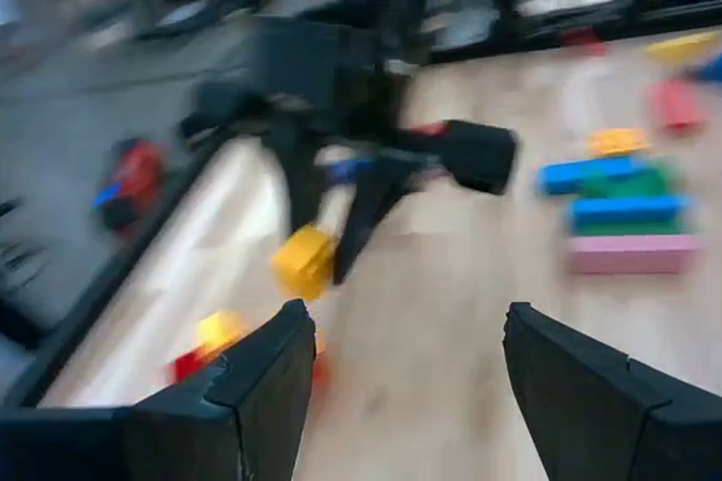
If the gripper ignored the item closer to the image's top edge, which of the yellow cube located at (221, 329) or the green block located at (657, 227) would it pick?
the yellow cube
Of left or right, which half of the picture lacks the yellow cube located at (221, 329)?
right
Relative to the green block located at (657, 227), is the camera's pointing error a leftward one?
yes
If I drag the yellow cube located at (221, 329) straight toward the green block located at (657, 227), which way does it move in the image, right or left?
right
